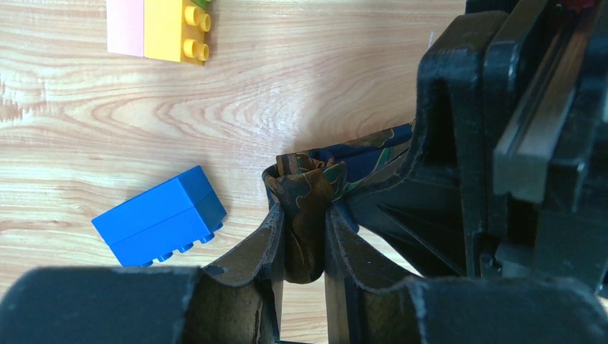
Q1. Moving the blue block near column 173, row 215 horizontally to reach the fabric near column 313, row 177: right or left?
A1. Right

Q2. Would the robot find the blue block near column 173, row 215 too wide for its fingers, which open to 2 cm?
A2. Yes

